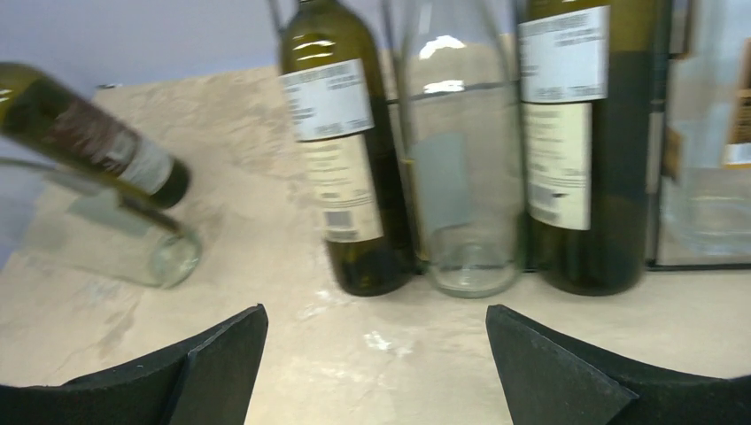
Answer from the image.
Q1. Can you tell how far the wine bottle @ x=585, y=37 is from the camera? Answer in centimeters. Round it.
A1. roughly 20cm

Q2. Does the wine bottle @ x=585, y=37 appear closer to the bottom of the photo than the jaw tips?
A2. no

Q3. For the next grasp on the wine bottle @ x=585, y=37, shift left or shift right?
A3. right

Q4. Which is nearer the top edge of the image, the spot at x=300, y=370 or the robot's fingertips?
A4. the robot's fingertips

